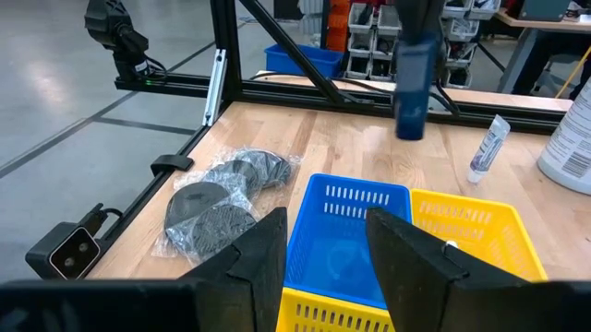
Where's the blue basket located at (329, 261) relative to you, gripper frame, all three ways? Round it. Reply in plain English.

2 centimeters to the right, 16 centimeters down and 18 centimeters forward to reach the blue basket located at (329, 261).

Tell me how to nudge the arm so it's aiming right at the yellow basket located at (478, 222). Round it. Reply in plain English.

Shift it 19 centimeters to the right and 12 centimeters down.

Distance from the jaw tips to the yellow basket located at (478, 222) along the approach axis? Round it. Reply in plain English.

Roughly 20 centimeters.

